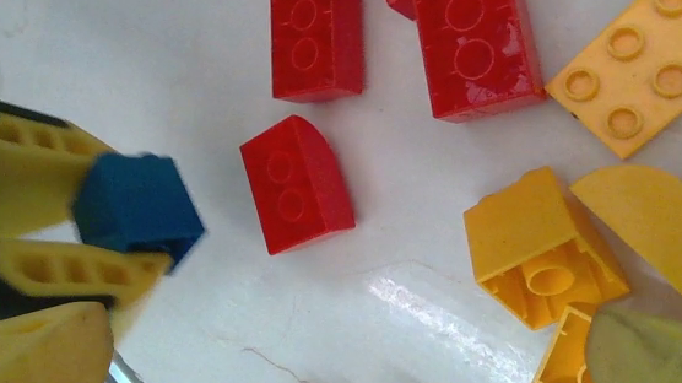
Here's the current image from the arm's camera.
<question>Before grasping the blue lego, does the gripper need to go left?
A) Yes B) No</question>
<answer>A)</answer>
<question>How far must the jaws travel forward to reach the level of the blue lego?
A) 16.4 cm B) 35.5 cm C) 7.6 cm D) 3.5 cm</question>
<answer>C)</answer>
